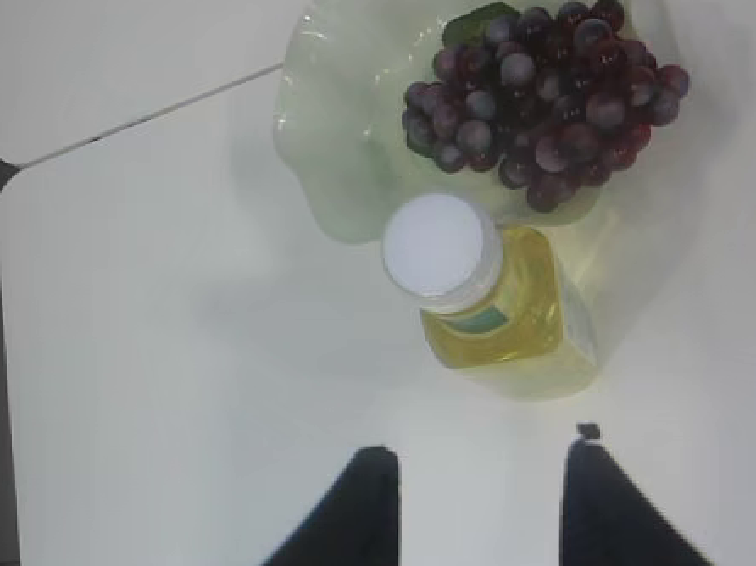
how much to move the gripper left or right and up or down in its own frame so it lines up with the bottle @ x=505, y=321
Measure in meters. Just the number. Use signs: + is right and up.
[0.012, -0.056]
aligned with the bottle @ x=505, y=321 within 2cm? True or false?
false
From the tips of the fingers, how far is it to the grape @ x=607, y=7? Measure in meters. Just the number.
0.369
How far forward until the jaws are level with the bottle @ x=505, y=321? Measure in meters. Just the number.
0.204
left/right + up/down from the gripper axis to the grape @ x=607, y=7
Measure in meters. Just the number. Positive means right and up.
[0.069, 0.055]
